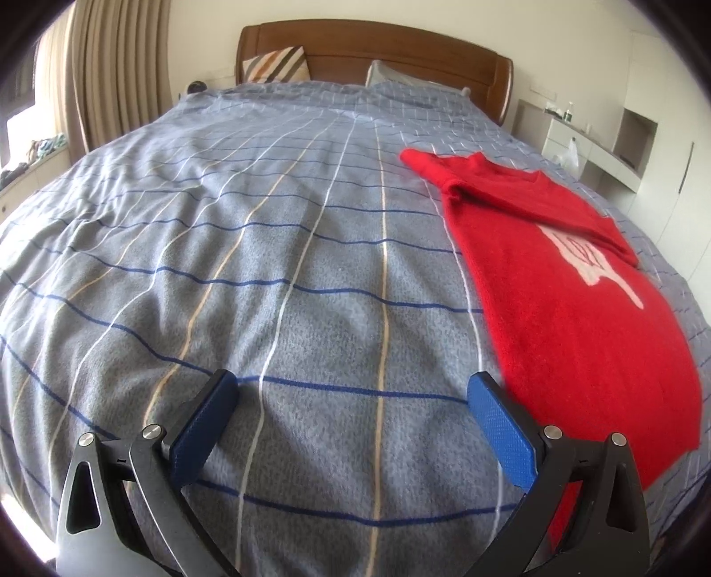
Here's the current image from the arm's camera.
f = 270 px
Prompt: Find the depth of the point at (x=495, y=426).
Response: Depth: 7.7 cm.

Prompt: The point at (x=395, y=376) — depth?
Response: The point at (x=395, y=376) sits about 10.5 cm away.

Prompt: Say the depth of the point at (x=344, y=383).
Response: Maybe 10.1 cm.

Prompt: Taking depth into account, what's the distance between the point at (x=395, y=376) and the point at (x=183, y=409)?
Response: That's roughly 8.0 cm.

Prompt: Camera distance of the point at (x=385, y=342)?
Response: It's roughly 11.6 cm from the lens.

Prompt: Depth of the point at (x=183, y=409) from the viewer?
Response: Estimated at 7.1 cm.

Prompt: The point at (x=373, y=169) or the point at (x=232, y=309), farther from camera?
Response: The point at (x=373, y=169) sits farther back.

